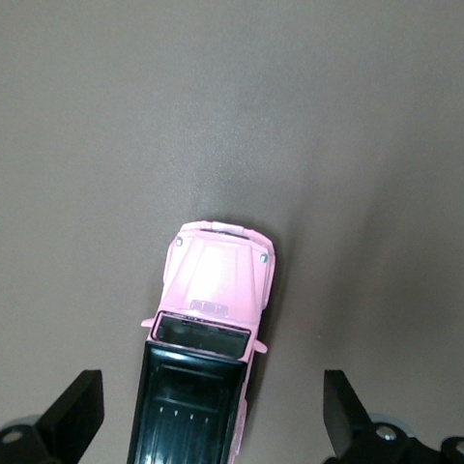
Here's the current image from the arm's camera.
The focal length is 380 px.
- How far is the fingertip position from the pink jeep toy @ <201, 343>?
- 18 mm
